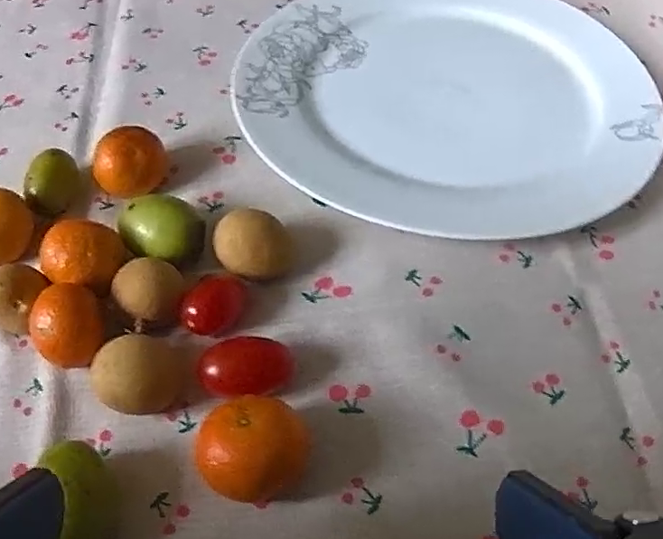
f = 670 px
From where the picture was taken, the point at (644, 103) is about 29.4 centimeters away.
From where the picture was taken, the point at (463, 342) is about 23.2 centimeters away.
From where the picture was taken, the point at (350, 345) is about 23.4 centimeters away.
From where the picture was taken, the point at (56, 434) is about 21.6 centimeters away.
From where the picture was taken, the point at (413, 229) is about 24.9 centimeters away.
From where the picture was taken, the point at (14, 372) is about 23.2 centimeters away.
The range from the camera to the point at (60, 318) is 21.7 centimeters.
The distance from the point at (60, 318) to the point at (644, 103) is 27.5 centimeters.
